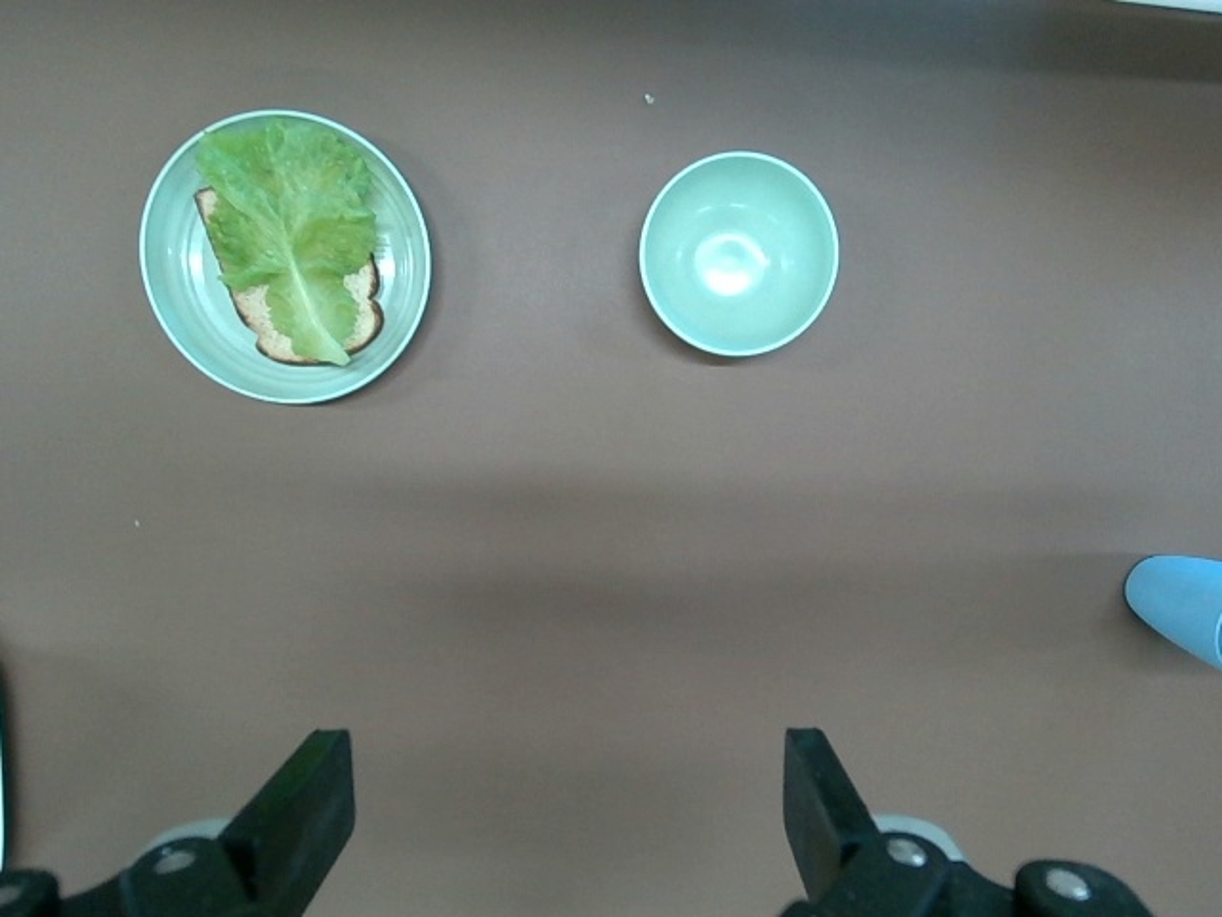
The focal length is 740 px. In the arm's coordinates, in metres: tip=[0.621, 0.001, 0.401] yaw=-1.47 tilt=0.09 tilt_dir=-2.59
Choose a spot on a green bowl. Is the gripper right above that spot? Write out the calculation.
Green bowl: at (739, 243)
Going straight down, the gripper lands at: (583, 460)
Gap right in the picture ≈ 0.118 m
Gap up in the picture ≈ 0.158 m
Picture right, in the arm's axes = (cos(yaw), sin(yaw)) = (cos(-1.47), sin(-1.47)) = (0.101, -0.995)
Picture up, in the arm's axes = (-sin(yaw), cos(yaw)) = (0.995, 0.101)
Move = gap right · picture right + gap up · picture up = 0.118 · (0.101, -0.995) + 0.158 · (0.995, 0.101) = (0.169, -0.101) m
New position = tip + move = (0.621, 0.001) + (0.169, -0.101) = (0.790, -0.100) m
Length of the move = √(0.169² + (-0.101)²) = 0.197 m
Lined up (within 0.02 m)? 0.197 ≥ 0.02, so no
